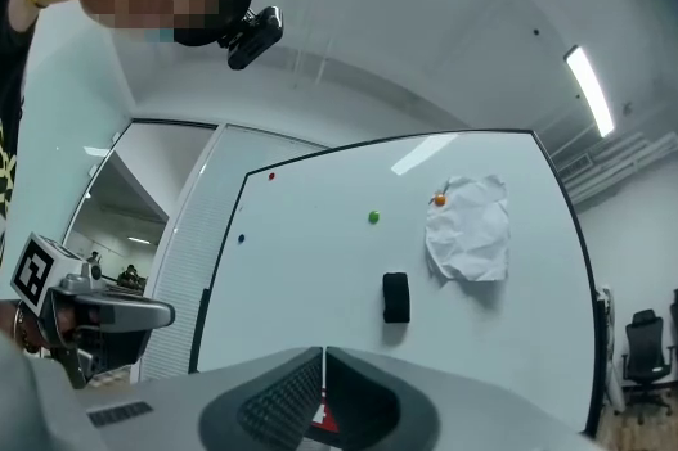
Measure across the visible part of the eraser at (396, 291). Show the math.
Actual size ≈ 10.9 cm
Opposite edges: (396, 273), (396, 323)
Size in the image = 323 − 273 = 50 px
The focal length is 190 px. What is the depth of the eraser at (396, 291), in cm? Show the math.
Depth = focal length × actual size / size in the image = 190 × 10.9 / 50 = 41.4 cm
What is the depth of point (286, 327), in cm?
52.0
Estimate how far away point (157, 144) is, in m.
1.477
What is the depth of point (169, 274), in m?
0.894
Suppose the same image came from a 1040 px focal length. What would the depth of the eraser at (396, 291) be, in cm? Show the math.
Depth = focal length × actual size / size in the image = 1040 × 10.9 / 50 = 226.7 cm
